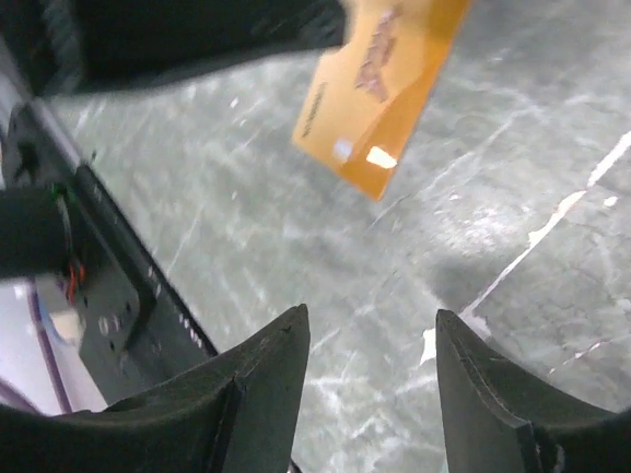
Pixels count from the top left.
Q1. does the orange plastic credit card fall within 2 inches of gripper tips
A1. no

